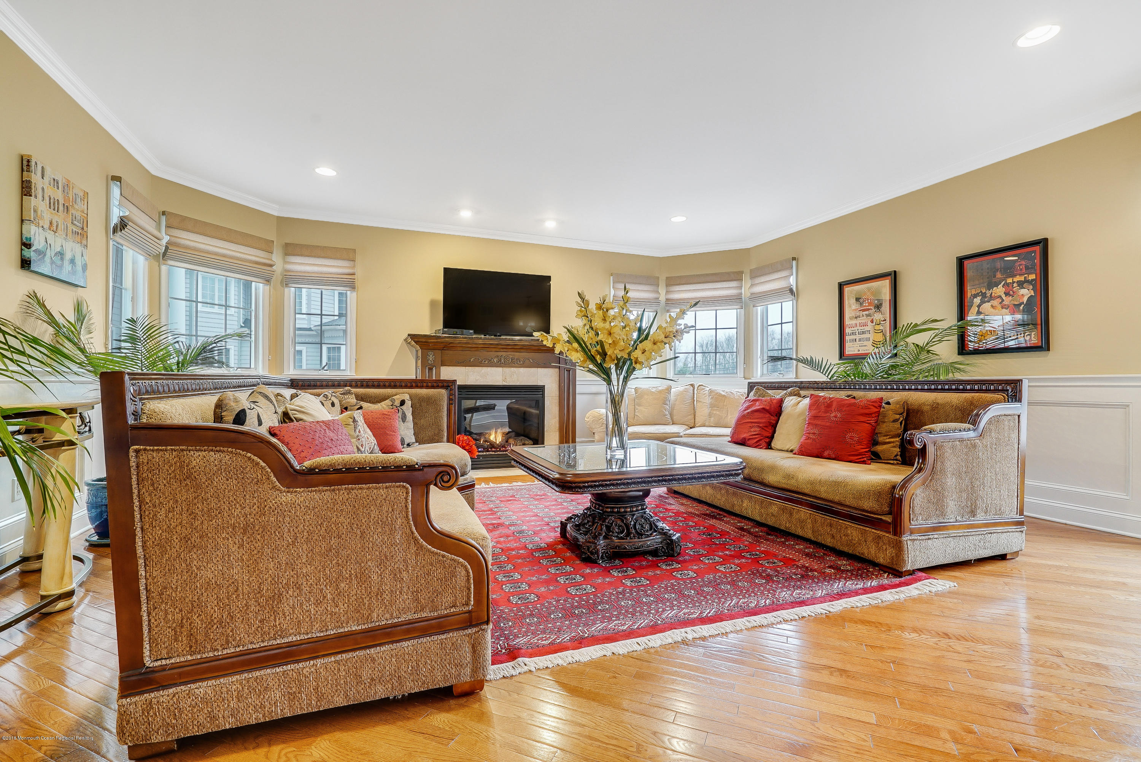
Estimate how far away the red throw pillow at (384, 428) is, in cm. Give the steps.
Opposite edges: (382, 409), (382, 453)
Physical span ≈ 31.2 cm
Span in pixels = 453 − 409 = 44 px
Focal length ≈ 510 px
Distance = focal length × physical span / span in pixels = 510 × 31.2 / 44 = 361.6 cm
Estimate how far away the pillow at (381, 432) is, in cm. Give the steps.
Opposite edges: (382, 409), (382, 453)
Physical span ≈ 31.3 cm
Span in pixels = 453 − 409 = 44 px
Distance = focal length × physical span / span in pixels = 510 × 31.3 / 44 = 362.8 cm
